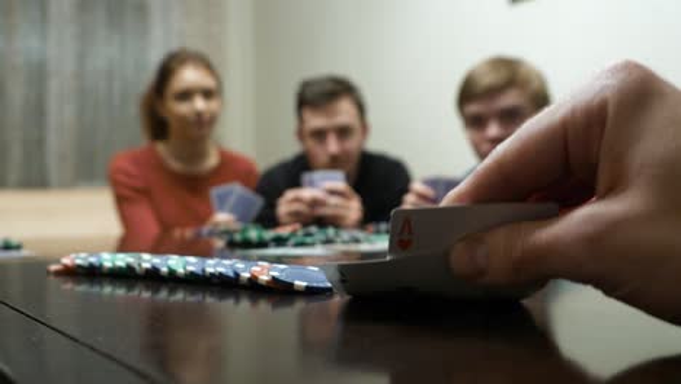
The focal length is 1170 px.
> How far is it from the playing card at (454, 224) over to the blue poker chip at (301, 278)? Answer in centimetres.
About 10.7 cm.
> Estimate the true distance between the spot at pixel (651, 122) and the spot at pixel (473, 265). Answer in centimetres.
About 11.5 cm.
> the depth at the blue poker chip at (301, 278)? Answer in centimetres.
About 67.0 cm.
